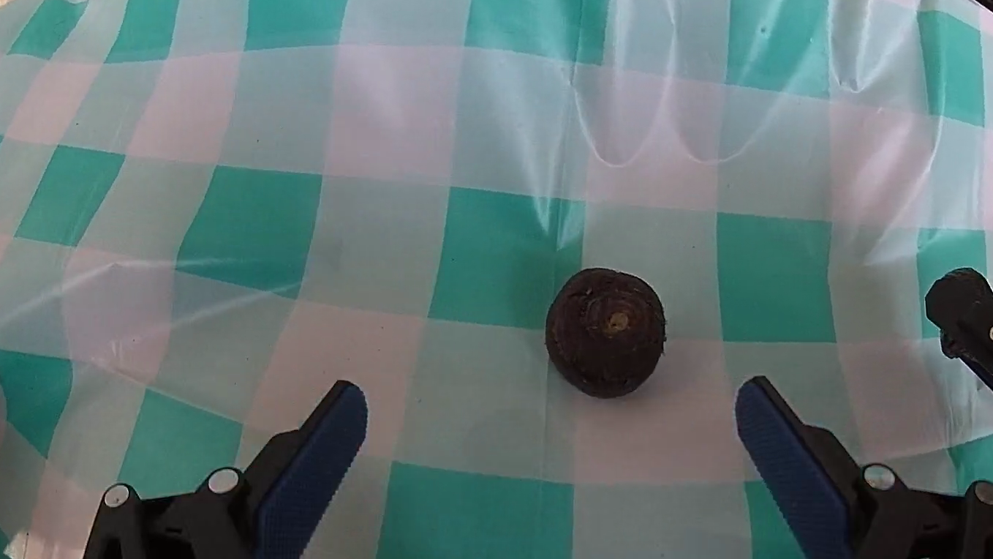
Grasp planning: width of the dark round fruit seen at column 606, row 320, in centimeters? About 3.9 cm.
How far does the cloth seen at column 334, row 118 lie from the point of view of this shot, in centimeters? Approximately 17.0 cm.
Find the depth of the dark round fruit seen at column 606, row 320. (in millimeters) It's roughly 140 mm from the lens.
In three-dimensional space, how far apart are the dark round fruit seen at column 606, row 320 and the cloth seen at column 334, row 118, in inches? That's roughly 5.4 in.
